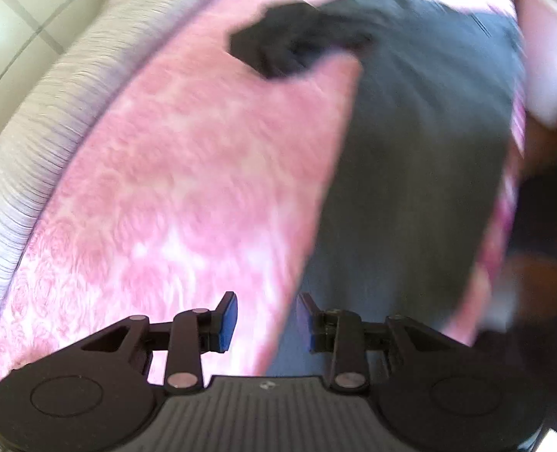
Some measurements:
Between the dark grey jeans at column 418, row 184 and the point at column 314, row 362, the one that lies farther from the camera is the dark grey jeans at column 418, row 184.
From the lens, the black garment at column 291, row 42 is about 16.3 in away.
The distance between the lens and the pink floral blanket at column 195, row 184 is 15.3 in.
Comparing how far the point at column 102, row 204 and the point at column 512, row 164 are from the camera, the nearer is the point at column 512, row 164.
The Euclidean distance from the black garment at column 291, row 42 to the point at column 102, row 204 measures 17.4 in.
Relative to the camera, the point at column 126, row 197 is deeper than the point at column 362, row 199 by 4.9 in.
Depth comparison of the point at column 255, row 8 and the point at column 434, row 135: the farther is the point at column 255, row 8.
